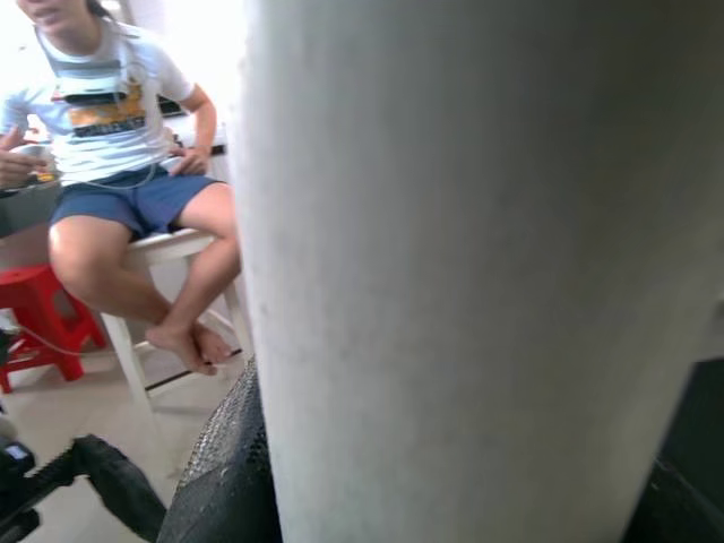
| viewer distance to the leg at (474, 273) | 0.049m. |
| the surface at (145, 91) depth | 1.180m. |
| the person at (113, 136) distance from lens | 1.171m. |
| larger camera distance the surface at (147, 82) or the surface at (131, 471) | The surface at (147, 82). |
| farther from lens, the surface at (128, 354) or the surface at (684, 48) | The surface at (128, 354). |
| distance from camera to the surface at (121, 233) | 1.058m. |
